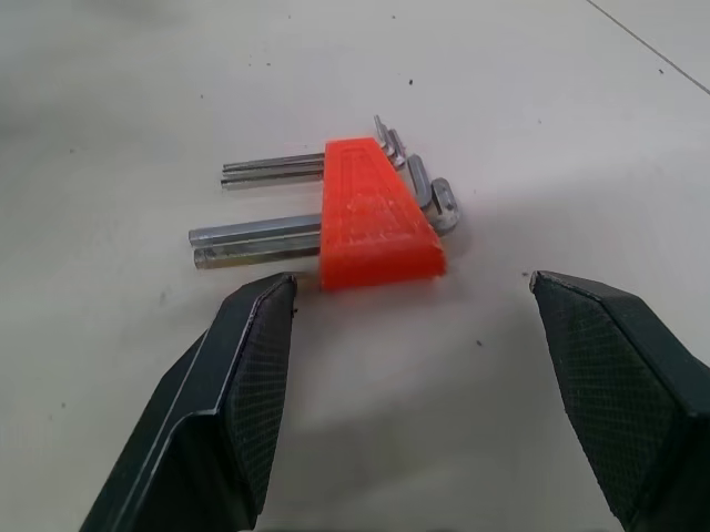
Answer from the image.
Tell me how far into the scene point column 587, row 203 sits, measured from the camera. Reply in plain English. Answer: The distance between the lens and point column 587, row 203 is 12.9 centimetres.
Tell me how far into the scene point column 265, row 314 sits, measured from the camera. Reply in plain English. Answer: The distance between the lens and point column 265, row 314 is 7.9 centimetres.
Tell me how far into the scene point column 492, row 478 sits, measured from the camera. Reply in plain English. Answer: The distance between the lens and point column 492, row 478 is 8.5 centimetres.
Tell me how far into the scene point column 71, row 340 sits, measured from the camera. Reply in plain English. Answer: The distance between the lens and point column 71, row 340 is 10.1 centimetres.
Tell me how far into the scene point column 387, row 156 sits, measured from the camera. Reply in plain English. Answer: The distance between the lens and point column 387, row 156 is 13.3 centimetres.
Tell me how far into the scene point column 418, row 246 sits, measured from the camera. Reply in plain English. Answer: The distance between the lens and point column 418, row 246 is 10.0 centimetres.
